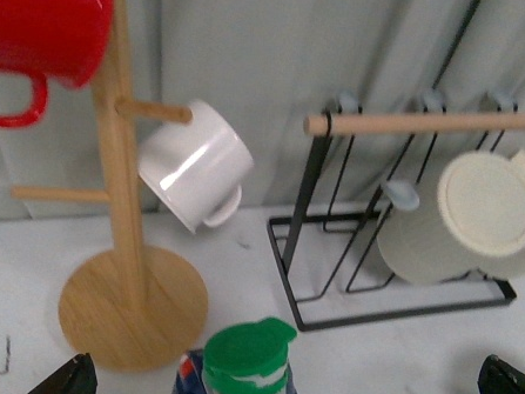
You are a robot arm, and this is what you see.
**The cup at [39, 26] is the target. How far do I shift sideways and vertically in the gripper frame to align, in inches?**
left by 3.3 inches; up by 2.3 inches

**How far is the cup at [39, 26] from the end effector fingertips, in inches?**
6.3 inches

